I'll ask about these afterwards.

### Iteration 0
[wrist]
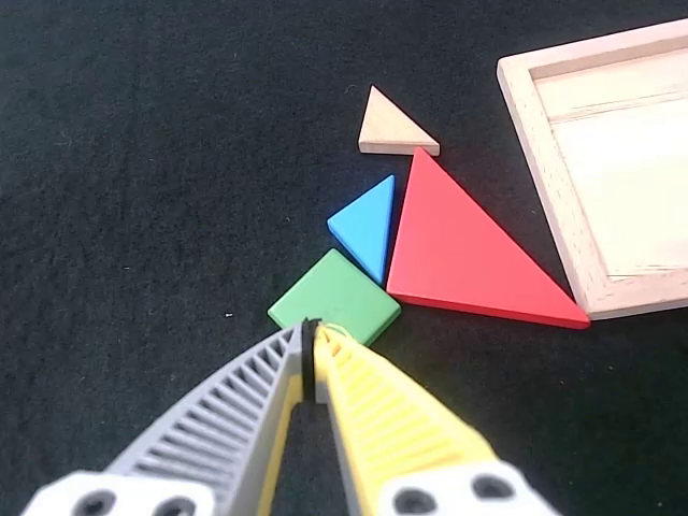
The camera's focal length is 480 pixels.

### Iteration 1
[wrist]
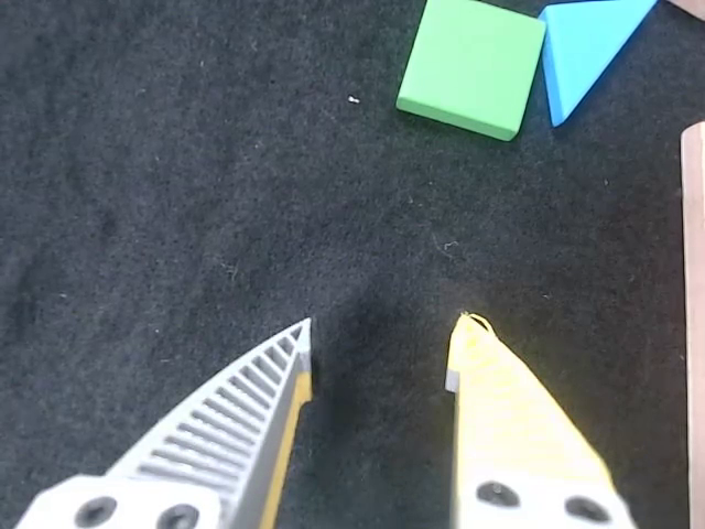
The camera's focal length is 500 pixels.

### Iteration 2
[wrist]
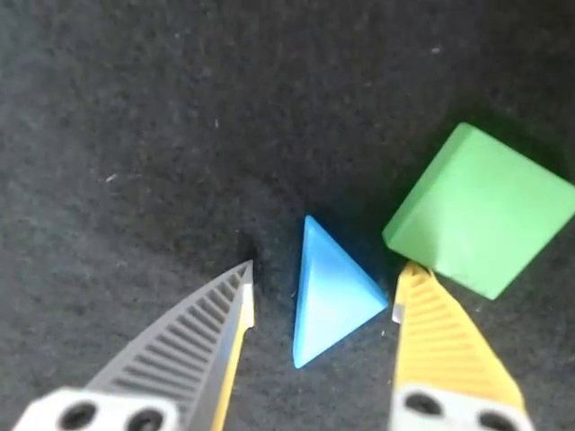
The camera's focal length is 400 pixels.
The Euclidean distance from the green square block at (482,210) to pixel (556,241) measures 3.1 cm.
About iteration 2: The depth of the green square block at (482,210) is 11.4 cm.
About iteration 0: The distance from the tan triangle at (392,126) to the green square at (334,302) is 8.1 cm.
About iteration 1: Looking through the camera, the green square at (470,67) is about 15.0 cm away.
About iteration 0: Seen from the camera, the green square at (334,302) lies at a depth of 16.9 cm.
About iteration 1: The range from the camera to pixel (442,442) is 14.4 cm.
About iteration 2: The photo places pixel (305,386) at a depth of 14.8 cm.
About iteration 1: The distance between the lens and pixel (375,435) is 14.4 cm.
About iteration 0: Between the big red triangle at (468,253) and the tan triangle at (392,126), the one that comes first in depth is the big red triangle.
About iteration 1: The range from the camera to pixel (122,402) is 14.4 cm.
